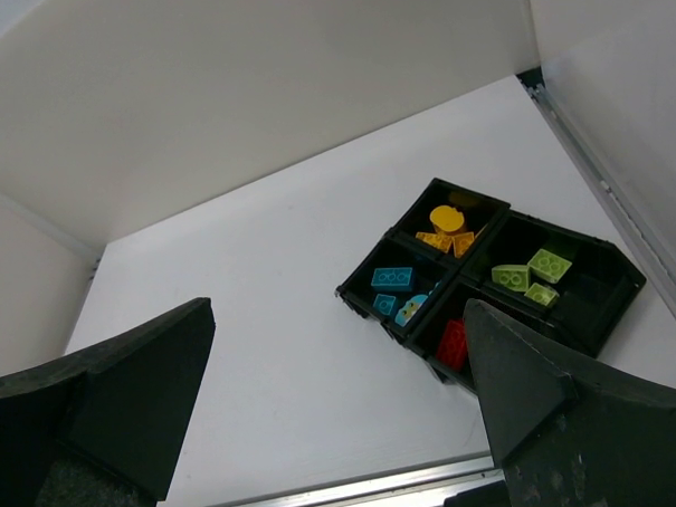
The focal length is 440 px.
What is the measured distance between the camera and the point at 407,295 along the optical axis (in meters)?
0.672

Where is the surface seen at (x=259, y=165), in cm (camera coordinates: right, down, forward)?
(-18.3, -20.6, 103.8)

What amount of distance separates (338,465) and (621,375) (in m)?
0.558

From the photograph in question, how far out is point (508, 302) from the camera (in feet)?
1.699

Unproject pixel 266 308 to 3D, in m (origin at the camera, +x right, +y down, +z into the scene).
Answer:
(-0.128, 0.100, 0.796)

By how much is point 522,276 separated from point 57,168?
1013 mm

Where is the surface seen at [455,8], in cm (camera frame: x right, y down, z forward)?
(21.5, -45.0, 78.9)

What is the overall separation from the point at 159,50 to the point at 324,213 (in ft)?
1.420

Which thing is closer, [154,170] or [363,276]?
[363,276]

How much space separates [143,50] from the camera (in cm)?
82.2

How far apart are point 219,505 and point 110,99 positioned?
0.776 meters

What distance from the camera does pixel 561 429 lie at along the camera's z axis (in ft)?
0.261

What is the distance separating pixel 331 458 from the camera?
1.915 feet

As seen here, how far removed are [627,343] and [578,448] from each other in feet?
1.747

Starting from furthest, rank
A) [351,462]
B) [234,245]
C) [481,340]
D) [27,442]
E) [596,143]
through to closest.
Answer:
[234,245] > [596,143] > [351,462] > [481,340] > [27,442]

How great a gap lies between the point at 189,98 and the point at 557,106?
2.393ft

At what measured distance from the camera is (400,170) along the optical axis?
2.825 ft

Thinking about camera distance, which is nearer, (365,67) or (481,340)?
(481,340)

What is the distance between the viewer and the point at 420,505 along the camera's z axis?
1.669ft

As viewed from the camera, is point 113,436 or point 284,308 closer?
point 113,436

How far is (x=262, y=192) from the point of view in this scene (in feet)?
3.357

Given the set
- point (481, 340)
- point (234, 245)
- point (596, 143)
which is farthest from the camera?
point (234, 245)

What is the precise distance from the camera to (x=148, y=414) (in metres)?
0.105
